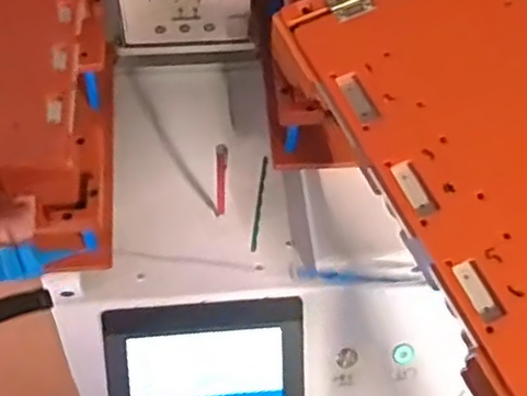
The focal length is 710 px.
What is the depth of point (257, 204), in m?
0.763
